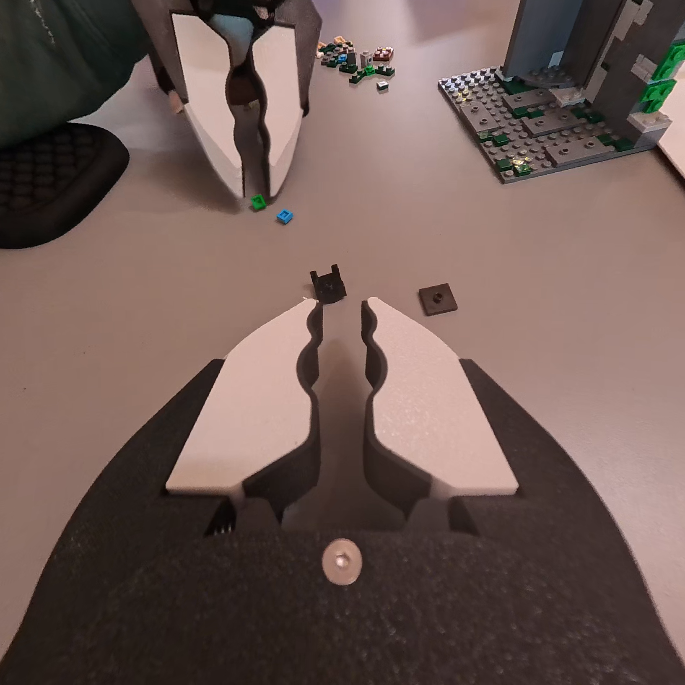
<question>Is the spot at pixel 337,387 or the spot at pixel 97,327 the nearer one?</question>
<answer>spot at pixel 337,387</answer>
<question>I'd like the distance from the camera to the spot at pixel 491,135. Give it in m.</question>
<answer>0.224</answer>
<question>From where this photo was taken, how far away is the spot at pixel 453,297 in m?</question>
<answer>0.176</answer>
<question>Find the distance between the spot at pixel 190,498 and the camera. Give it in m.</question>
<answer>0.064</answer>
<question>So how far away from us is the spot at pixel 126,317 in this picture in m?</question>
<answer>0.201</answer>
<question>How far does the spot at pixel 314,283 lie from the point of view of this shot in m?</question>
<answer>0.184</answer>
